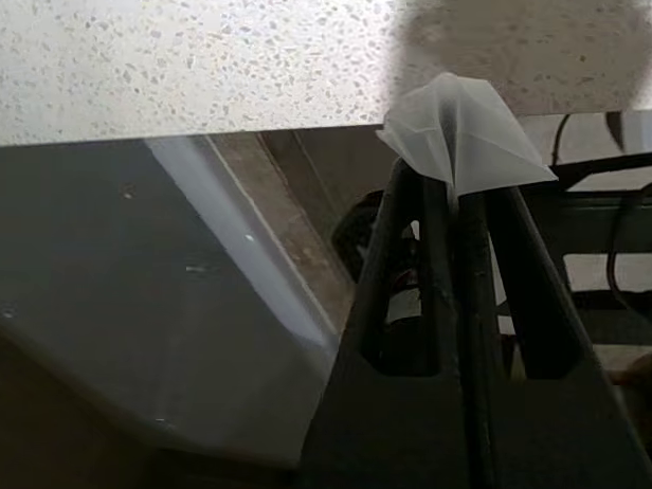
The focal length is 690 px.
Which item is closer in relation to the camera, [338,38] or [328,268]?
[338,38]

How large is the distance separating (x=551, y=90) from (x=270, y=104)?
13.6cm

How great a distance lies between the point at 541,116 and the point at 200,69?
0.16m

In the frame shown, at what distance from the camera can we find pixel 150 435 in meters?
1.70

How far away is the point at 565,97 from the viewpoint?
28.1 cm

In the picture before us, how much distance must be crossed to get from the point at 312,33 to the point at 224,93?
0.224 ft

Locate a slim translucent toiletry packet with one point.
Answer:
(466, 131)

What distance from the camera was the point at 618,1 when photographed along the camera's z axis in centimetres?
23.8

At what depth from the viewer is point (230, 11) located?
300mm

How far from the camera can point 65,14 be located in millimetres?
334

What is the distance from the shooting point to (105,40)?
0.34m

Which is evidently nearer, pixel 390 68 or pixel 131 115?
pixel 390 68

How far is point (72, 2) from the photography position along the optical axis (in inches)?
12.81

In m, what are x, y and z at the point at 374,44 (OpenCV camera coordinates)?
(0.021, -0.086, 0.290)

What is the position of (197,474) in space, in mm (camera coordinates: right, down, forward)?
(-333, 608, 1911)

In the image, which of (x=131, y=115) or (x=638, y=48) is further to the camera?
(x=131, y=115)

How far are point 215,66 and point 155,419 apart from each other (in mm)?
1351

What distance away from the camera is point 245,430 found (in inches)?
56.69
